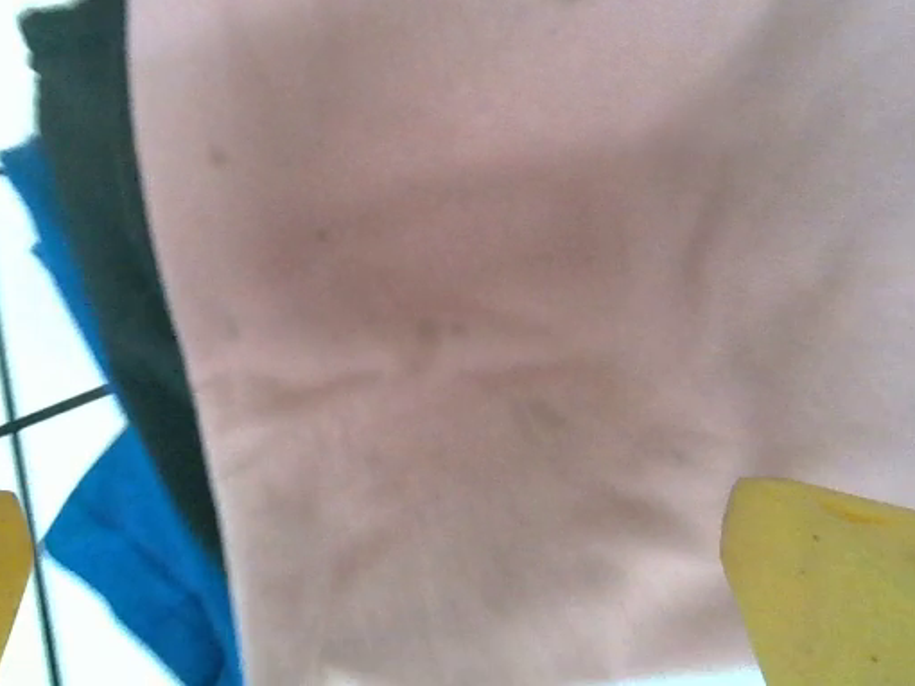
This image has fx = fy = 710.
(1) How far does the hand have to reach forward to get level with the black t-shirt located at (115,237) in inches?
Solution: 4.9
(2) State the distance between the gripper fingertips and the folded dusty-pink t-shirt located at (501,221). (Unit: inches)
Solution: 3.7
(3) Give the distance from the end effector fingertips to the blue t-shirt located at (133,545). (Unit: inches)
Solution: 5.9
(4) Which way is the black t-shirt located at (115,237), left or right of the gripper jaws?
Solution: left
